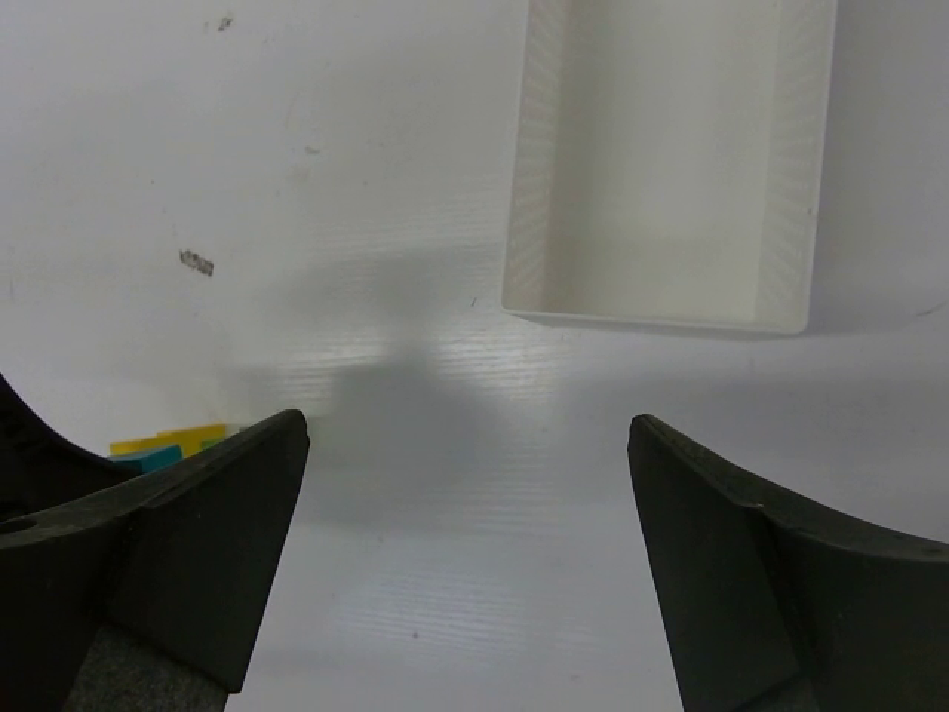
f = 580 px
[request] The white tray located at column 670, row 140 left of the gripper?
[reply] no
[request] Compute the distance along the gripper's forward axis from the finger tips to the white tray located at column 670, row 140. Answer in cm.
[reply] 21.7 centimetres
